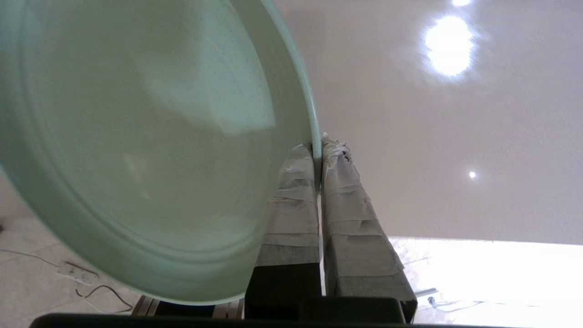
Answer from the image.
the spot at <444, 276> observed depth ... 1447 mm
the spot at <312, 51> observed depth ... 456 mm
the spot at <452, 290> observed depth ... 1486 mm
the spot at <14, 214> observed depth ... 1344 mm
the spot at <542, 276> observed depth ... 1430 mm
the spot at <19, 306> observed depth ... 1636 mm
